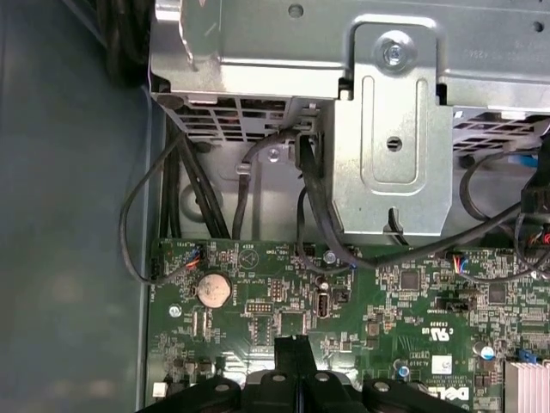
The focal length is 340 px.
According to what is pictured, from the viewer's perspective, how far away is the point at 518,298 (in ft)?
0.714

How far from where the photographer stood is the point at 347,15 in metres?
0.135

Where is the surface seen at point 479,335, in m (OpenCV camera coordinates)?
(0.132, 0.081, 0.216)

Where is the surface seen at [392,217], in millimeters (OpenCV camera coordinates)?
(47, 3, 134)

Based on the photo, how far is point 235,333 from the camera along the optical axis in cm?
21.0

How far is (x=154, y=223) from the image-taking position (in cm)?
21.4

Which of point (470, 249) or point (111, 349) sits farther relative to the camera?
point (470, 249)

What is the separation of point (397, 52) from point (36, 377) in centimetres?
17.4

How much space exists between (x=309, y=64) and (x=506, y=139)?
0.431 feet

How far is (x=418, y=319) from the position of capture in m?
0.215

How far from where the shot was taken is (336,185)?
0.436 feet

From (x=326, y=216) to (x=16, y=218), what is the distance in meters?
0.107

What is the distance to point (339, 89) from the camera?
138 millimetres

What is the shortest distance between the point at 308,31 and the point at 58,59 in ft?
0.299

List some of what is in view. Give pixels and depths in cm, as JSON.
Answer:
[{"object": "coin battery", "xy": [214, 290], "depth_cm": 20.4}, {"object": "metal drive cage", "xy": [391, 130], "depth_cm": 13.4}]

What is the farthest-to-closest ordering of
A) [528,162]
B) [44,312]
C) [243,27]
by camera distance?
[528,162], [243,27], [44,312]

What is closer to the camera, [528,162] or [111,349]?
[111,349]

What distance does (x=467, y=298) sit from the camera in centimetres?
21.6
